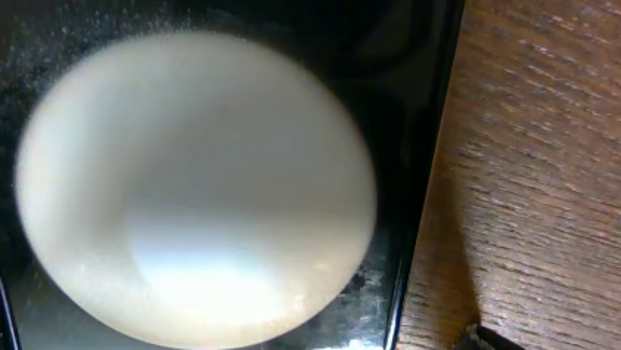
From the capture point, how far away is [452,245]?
0.309 ft

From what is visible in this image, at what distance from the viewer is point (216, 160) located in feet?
0.244

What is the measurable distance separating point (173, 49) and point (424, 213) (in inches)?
2.07

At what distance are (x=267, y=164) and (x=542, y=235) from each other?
55 mm

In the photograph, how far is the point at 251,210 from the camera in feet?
0.257

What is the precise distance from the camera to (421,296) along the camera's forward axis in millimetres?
98

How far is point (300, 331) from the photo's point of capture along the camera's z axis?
0.300 ft

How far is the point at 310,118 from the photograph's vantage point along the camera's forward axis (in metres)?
0.075

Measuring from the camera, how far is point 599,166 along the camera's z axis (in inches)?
3.58

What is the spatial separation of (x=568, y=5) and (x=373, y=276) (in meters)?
0.053

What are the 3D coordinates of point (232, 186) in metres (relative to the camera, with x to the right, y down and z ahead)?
(-0.013, 0.002, 0.076)

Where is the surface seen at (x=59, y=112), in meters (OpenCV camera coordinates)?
(-0.038, -0.010, 0.069)

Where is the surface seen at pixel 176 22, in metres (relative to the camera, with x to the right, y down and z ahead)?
(-0.019, -0.022, 0.067)

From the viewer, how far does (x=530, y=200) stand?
0.092m

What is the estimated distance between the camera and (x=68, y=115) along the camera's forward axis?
6.9cm

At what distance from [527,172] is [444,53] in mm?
29

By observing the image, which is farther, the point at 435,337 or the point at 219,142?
the point at 435,337

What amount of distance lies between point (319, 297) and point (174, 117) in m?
0.042

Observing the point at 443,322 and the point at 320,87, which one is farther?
the point at 443,322

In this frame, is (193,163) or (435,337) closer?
(193,163)

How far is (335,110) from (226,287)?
36mm
